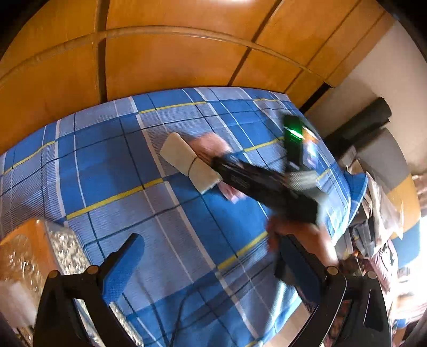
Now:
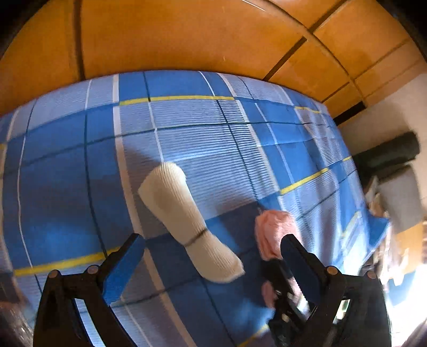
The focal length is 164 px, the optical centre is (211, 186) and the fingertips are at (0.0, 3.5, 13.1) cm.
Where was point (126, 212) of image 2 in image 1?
[154, 164]
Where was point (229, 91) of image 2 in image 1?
[202, 98]
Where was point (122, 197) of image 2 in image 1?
[151, 157]
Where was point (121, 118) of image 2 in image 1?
[142, 120]
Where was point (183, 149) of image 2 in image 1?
[180, 132]
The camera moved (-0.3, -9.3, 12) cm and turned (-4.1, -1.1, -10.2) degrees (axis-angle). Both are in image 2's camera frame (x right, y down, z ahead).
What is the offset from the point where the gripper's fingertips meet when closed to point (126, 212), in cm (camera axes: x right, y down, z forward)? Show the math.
Match in image 1: (154, 164)
Lens distortion: too large to triangulate
Estimated depth ≈ 13.0 cm
Right of the camera ≈ -7.6 cm
Down from the camera ≈ 2.3 cm
Offset = (right, down, depth) - fingertips = (-7.6, 2.3, 13.0) - (0.0, 3.5, 13.1) = (-7.6, -1.2, -0.1) cm
Between the fingers? no
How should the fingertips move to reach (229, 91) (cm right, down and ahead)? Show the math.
Match in image 1: (202, 98)
Lens distortion: too large to triangulate
Estimated depth ≈ 22.6 cm
Right of the camera ≈ 2.8 cm
Down from the camera ≈ -15.1 cm
Offset = (right, down, depth) - fingertips = (2.8, -15.1, 22.6) - (0.0, 3.5, 13.1) = (2.8, -18.6, 9.5) cm
Between the fingers? no
